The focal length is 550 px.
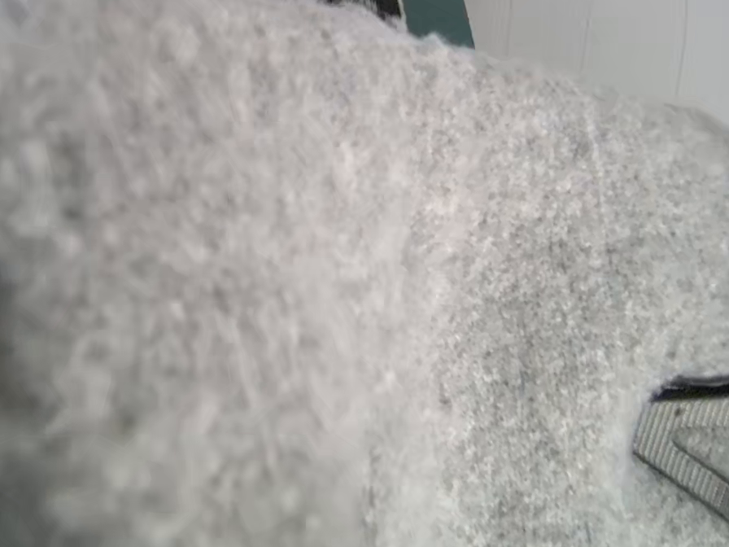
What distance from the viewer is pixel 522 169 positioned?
0.515 feet

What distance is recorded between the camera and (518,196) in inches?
6.13

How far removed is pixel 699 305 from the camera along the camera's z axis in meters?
0.197

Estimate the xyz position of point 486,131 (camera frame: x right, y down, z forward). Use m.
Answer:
(0.030, -0.035, 0.150)

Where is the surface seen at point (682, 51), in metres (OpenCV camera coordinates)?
(0.320, -0.220, 0.641)

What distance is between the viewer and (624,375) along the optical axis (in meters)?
0.180

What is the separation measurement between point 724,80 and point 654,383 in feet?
1.823

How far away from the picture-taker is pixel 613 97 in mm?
198

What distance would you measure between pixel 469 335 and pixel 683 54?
0.621m

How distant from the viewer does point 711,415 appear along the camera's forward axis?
194mm

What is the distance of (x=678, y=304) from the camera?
192 millimetres

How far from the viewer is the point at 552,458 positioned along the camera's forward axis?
0.541 feet

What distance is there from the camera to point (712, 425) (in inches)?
7.66

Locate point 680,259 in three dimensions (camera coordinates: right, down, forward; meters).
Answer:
(0.094, -0.005, 0.195)

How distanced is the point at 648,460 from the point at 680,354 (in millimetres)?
32

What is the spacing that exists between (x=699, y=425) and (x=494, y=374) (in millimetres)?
80
